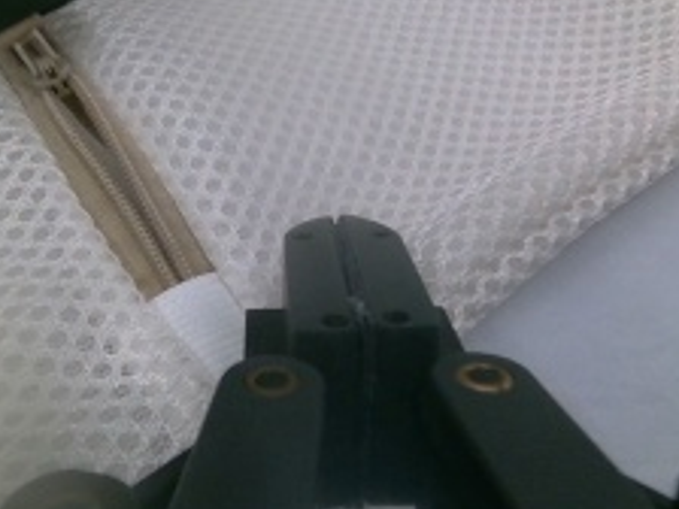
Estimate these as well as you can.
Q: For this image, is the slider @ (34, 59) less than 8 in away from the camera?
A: yes
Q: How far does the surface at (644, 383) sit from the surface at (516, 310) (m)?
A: 0.032 m
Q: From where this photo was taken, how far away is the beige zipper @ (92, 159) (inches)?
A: 4.3 in
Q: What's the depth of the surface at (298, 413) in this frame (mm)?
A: 63 mm
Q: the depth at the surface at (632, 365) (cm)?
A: 14.1 cm
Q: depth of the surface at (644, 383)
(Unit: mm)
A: 140 mm
